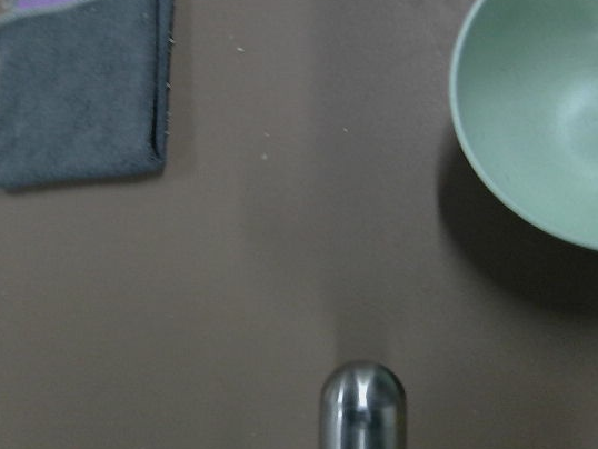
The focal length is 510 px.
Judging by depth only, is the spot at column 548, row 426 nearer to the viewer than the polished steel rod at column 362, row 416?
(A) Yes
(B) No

(B) No

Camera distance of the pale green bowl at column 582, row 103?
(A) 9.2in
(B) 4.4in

(A) 9.2in

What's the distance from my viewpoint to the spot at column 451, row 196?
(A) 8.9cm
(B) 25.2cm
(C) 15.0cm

(B) 25.2cm

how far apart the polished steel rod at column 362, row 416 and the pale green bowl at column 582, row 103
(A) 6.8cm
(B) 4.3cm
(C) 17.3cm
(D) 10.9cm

(C) 17.3cm

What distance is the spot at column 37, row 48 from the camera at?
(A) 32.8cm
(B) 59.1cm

(A) 32.8cm

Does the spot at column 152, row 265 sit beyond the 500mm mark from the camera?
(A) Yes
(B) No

(B) No

